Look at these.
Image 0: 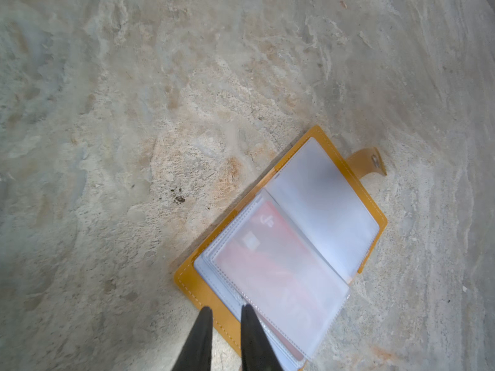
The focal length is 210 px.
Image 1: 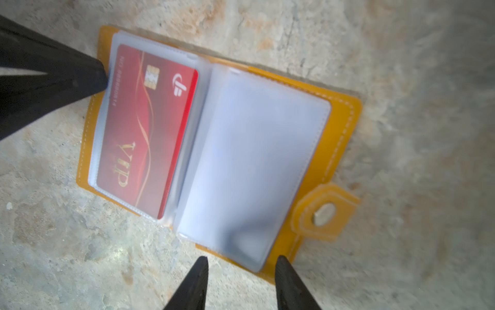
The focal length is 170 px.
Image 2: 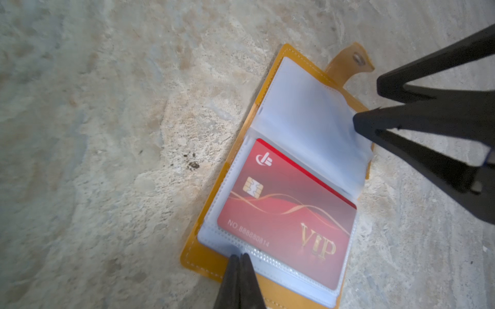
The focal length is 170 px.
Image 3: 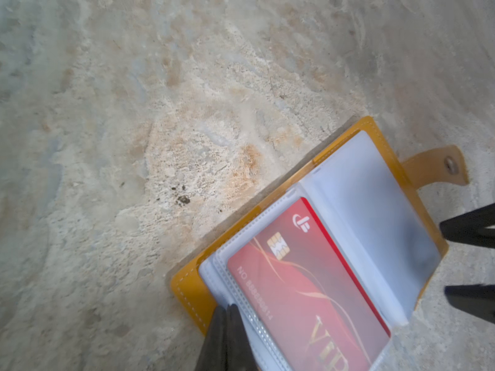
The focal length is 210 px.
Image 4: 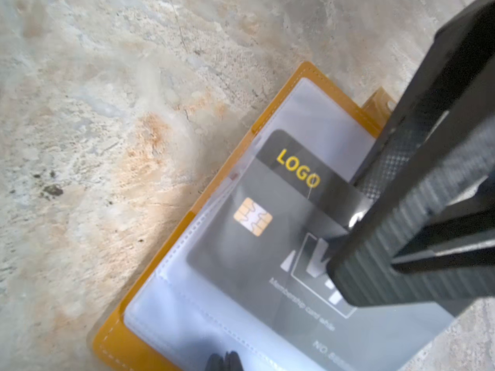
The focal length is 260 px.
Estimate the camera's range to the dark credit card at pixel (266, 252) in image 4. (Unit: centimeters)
About 9.0 cm.
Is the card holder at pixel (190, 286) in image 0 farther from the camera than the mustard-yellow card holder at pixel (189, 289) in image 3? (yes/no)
Yes.
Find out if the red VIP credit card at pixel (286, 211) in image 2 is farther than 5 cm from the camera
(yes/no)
Yes.
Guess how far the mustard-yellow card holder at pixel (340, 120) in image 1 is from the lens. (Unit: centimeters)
About 8.7 cm.
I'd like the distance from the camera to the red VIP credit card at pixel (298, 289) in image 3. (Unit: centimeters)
About 10.3 cm.
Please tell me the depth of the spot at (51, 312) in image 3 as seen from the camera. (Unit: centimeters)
About 7.4 cm.
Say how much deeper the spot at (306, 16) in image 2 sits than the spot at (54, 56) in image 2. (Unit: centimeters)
About 6.3 cm.
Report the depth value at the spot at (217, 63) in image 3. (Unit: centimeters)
About 12.7 cm.
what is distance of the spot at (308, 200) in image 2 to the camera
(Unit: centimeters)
About 11.1 cm.
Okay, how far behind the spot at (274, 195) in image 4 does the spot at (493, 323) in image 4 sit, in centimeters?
About 7.8 cm.
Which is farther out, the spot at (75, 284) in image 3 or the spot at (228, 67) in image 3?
The spot at (228, 67) in image 3.
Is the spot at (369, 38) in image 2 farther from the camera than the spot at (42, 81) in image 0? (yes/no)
Yes.
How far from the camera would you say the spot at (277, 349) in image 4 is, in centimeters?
About 9.4 cm.
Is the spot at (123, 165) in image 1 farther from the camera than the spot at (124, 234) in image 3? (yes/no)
Yes.
